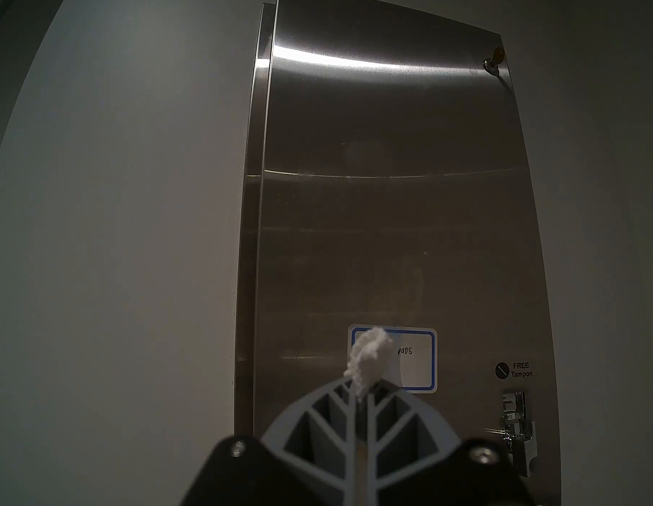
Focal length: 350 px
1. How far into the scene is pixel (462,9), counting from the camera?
561 mm.
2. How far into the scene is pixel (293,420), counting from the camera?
95 mm.
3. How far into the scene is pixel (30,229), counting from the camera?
369 mm.
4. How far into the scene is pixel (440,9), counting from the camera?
550 mm.
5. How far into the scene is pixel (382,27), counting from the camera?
426 mm.
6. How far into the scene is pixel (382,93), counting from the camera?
393 mm.
